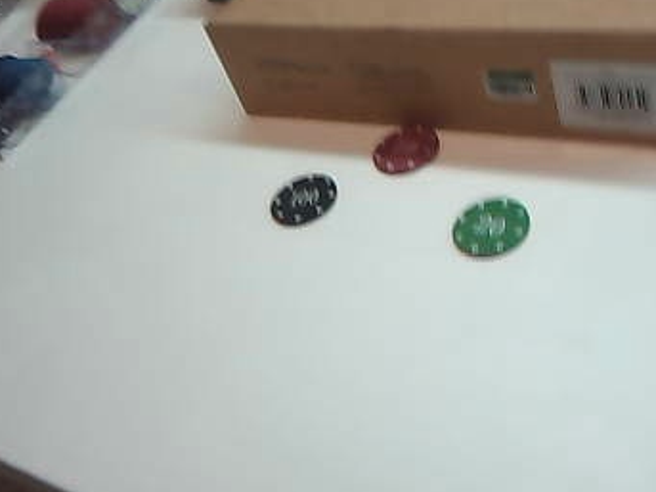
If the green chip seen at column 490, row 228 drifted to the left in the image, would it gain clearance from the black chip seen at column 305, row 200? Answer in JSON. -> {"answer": "no"}
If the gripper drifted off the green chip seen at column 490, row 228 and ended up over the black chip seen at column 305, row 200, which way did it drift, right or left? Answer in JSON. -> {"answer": "left"}
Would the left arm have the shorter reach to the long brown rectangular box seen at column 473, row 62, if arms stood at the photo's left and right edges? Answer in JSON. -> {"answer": "no"}
